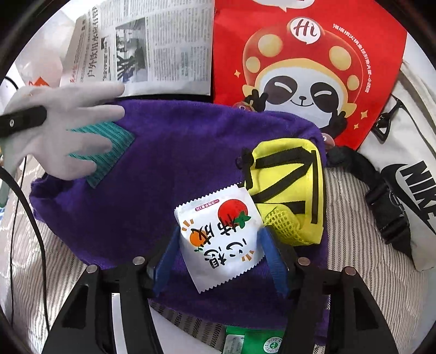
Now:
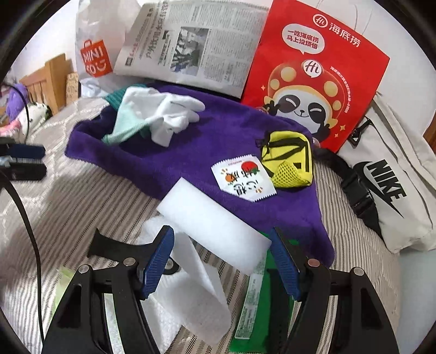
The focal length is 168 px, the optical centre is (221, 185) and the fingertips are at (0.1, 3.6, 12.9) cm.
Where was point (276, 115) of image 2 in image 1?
[264, 110]
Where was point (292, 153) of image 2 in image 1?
[292, 180]
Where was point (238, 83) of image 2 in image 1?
[202, 76]
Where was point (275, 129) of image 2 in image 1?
[265, 136]
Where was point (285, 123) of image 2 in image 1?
[280, 121]
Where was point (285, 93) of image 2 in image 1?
[273, 75]
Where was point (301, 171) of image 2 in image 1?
[304, 220]
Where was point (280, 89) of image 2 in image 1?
[263, 70]
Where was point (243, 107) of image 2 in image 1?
[214, 109]
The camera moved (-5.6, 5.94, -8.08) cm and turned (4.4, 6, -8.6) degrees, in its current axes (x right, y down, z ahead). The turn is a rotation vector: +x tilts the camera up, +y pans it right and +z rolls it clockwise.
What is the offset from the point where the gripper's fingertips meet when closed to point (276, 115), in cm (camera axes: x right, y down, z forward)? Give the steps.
Same point in image 1: (264, 110)
Lens distortion: too large to triangulate
Depth ≈ 28.5 cm
Right of the camera ≈ 10.3 cm
Down from the camera ≈ -13.2 cm
From the fingertips = (right, down, depth) - fingertips = (10.3, -13.2, 28.5) - (0.1, 3.6, 12.9) = (10.2, -16.8, 15.6) cm
Would the fingertips close on that exact spot? no
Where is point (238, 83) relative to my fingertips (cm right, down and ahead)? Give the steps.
Same point in image 1: (202, 76)
Lens distortion: too large to triangulate
Depth ≈ 27.0 cm
Right of the camera ≈ 3.1 cm
Down from the camera ≈ -18.9 cm
From the fingertips = (right, down, depth) - fingertips = (3.1, -18.9, 27.0) - (0.1, 3.6, 12.9) = (3.0, -22.5, 14.1) cm
Would the fingertips close on that exact spot? no
